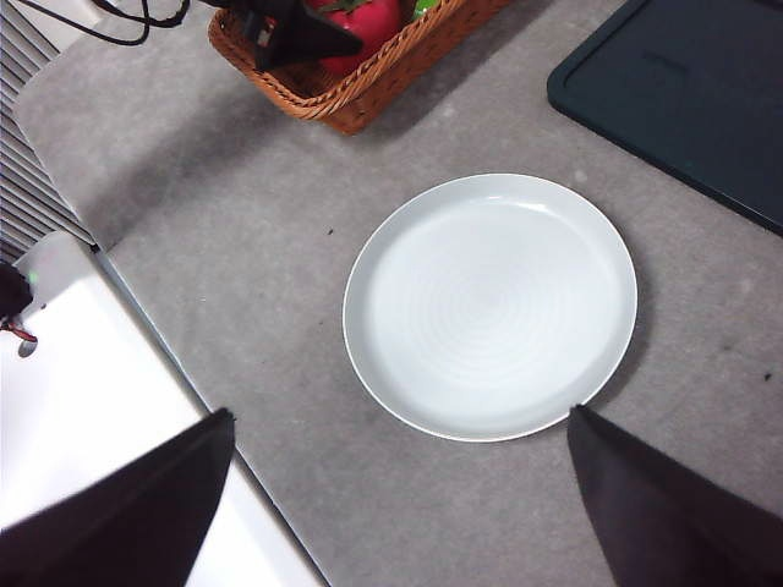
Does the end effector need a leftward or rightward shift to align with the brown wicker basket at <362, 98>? Easy: left.
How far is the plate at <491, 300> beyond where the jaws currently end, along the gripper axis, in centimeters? About 23.0 cm.
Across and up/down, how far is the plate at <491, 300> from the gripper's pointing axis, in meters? Move 0.059 m right and 0.064 m down.
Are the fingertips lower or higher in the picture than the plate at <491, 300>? The fingertips are lower in the picture.
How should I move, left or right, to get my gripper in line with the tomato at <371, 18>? From what I can see, left.
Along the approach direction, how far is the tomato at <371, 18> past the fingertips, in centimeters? About 37.9 cm, forward only.
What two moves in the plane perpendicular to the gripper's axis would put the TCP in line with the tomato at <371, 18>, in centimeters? It's 2.4 cm left and 11.5 cm up.
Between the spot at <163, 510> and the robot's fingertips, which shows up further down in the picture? In the picture, the spot at <163, 510> appears further down.
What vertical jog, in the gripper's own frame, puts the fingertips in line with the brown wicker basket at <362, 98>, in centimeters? Shift 5.7 cm up.
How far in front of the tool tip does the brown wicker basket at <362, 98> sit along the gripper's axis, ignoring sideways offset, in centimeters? Approximately 35.1 cm.
